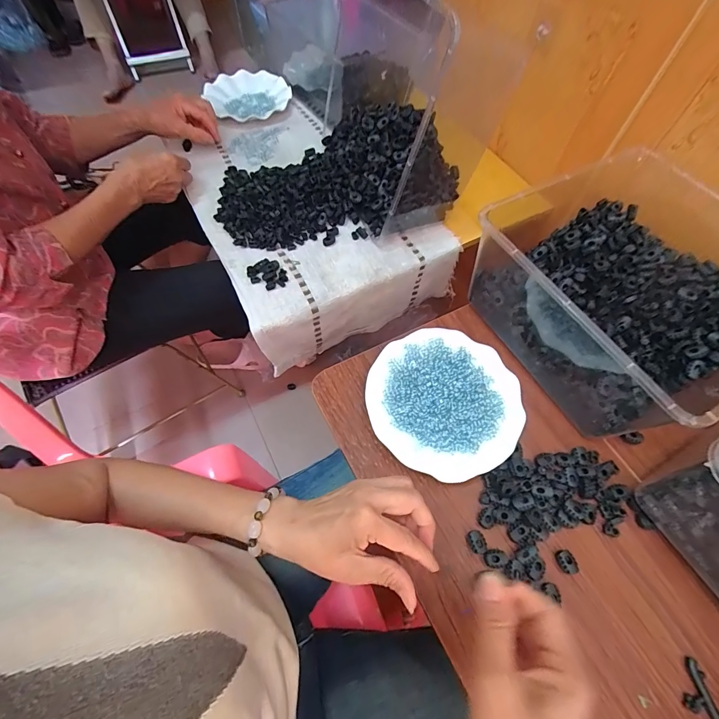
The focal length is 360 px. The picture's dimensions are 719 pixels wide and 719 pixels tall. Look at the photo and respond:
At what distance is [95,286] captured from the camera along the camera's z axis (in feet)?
1.915

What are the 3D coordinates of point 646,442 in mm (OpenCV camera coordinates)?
(349, 101, 437)

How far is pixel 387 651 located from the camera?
0.453m

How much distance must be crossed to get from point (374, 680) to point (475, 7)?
1140 mm

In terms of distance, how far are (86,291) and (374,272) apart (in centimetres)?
45.2

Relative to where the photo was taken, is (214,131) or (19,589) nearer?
(19,589)

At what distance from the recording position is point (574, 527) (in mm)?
383

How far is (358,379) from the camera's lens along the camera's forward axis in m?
0.468

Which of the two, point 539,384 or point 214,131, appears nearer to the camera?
point 539,384

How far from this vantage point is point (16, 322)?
0.527 m

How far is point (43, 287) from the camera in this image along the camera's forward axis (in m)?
0.487

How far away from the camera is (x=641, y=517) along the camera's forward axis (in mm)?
387

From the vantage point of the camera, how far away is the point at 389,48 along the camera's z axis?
2.187 ft

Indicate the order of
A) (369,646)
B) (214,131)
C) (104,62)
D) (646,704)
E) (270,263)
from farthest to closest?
(104,62)
(214,131)
(270,263)
(369,646)
(646,704)

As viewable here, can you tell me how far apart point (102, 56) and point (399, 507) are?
203.2cm

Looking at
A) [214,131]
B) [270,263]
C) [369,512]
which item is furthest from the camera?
[214,131]

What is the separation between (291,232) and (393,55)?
1.352 ft

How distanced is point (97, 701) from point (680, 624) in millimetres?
483

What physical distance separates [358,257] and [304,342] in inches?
6.64

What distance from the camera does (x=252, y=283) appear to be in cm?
56.1

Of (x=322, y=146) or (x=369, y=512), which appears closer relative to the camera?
(x=369, y=512)

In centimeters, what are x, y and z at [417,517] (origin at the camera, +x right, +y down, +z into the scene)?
(5.0, 13.7, 31.1)

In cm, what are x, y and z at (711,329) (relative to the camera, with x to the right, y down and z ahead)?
(41.4, -3.6, 42.2)
